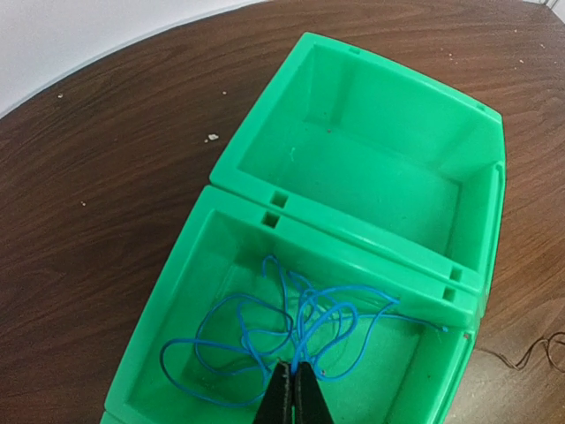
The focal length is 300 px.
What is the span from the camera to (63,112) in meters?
0.24

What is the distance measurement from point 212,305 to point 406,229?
149 millimetres

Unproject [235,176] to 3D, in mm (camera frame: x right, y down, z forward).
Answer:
(-25, -21, 134)

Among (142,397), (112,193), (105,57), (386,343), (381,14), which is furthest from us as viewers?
(381,14)

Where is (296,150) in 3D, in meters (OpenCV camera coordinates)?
(0.005, -0.054, 0.225)

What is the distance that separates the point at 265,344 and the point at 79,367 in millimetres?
155

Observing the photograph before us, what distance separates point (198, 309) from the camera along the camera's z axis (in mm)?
163

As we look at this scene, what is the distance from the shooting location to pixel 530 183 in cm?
22.7

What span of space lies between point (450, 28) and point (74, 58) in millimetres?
480

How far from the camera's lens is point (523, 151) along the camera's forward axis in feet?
0.78

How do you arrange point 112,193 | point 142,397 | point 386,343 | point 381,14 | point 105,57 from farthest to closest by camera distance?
point 381,14
point 105,57
point 112,193
point 386,343
point 142,397

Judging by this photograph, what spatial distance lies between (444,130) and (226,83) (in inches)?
7.48

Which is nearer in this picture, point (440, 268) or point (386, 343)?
point (440, 268)

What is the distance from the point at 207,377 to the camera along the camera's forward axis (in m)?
0.18

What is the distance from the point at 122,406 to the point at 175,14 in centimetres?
38.8

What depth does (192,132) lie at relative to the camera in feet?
0.77

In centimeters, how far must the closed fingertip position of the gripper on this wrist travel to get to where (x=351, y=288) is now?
6.9

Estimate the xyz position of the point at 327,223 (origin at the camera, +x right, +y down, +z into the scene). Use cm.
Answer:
(1.6, 0.1, 12.8)

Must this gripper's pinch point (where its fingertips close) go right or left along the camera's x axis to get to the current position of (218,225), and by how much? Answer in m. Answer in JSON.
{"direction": "left", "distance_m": 0.036}

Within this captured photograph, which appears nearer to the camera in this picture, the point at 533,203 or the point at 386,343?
the point at 386,343

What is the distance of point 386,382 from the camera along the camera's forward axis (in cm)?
17.8

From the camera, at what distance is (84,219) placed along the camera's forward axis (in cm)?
21.0

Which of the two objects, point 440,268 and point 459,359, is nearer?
point 440,268

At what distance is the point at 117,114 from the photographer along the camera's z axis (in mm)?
241

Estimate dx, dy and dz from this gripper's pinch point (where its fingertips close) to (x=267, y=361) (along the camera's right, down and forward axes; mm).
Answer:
(-16, 40, 88)

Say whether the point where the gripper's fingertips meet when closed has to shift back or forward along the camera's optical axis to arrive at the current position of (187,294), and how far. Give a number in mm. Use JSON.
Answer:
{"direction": "forward", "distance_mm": 43}

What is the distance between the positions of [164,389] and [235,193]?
10.8cm
